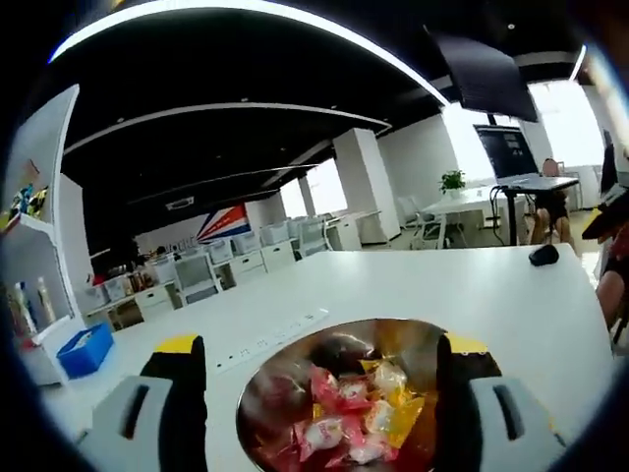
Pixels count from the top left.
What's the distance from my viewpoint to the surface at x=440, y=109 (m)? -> 3.284 m
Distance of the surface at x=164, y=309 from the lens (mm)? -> 1599 mm
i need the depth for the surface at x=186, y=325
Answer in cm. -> 52.9 cm
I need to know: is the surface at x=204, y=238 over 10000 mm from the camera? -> No
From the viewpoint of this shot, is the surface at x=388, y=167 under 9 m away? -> Yes
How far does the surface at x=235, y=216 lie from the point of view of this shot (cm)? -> 610.3 cm
